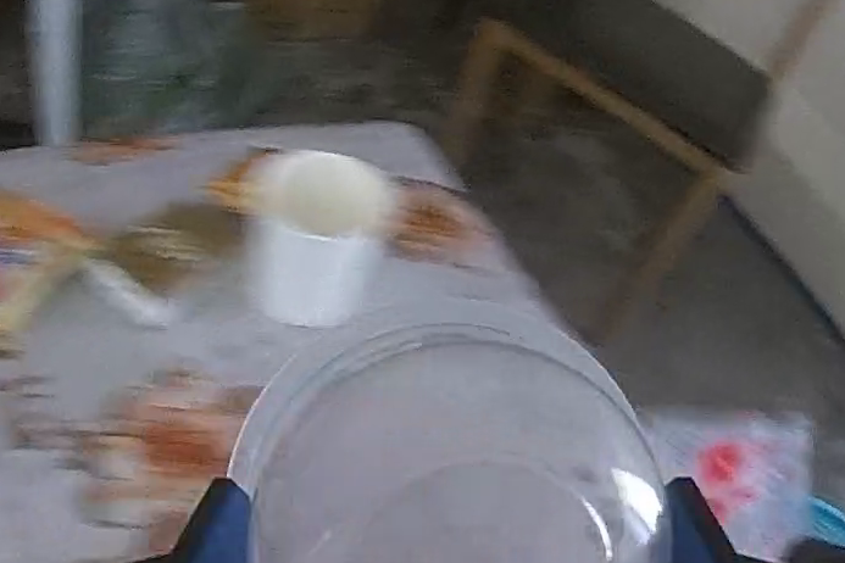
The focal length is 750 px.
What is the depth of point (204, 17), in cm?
110.5
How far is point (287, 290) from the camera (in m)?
0.415
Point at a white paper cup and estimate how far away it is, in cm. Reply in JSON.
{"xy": [322, 210], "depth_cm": 40.6}
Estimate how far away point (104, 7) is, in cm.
113.1
